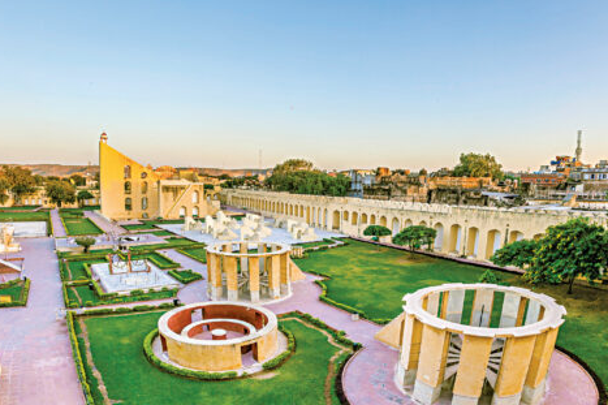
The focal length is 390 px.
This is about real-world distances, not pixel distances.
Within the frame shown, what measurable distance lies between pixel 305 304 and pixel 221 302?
5.91m

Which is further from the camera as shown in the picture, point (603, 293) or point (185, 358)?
point (603, 293)

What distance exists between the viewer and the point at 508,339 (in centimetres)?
1362

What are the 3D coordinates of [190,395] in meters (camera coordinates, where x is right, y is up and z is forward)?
(-4.40, -7.48, 14.59)

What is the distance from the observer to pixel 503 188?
6873cm

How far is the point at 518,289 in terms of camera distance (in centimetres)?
1839

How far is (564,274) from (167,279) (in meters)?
26.4

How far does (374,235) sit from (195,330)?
27.0 m

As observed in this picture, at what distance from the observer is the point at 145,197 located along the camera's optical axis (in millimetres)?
66458

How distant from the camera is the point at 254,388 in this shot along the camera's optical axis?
15172 mm

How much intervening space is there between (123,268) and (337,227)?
33.0m

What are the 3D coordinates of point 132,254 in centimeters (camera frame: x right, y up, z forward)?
(-1677, -512, 3686)

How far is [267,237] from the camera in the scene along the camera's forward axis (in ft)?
162

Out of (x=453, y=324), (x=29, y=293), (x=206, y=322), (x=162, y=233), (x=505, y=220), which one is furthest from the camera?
(x=162, y=233)

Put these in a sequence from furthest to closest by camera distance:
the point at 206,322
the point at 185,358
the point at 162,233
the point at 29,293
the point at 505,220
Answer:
the point at 162,233 > the point at 505,220 > the point at 29,293 > the point at 206,322 > the point at 185,358

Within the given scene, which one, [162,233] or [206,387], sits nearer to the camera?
[206,387]

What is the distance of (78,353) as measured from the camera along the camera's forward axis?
55.2 feet

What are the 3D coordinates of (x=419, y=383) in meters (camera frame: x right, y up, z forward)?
(4.27, -6.75, 14.55)

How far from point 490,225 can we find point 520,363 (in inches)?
1000

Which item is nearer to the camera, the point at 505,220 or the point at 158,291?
the point at 158,291

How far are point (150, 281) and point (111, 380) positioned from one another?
13.4 meters

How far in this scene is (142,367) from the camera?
16.4 meters

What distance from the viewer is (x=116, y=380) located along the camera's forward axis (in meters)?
15.3
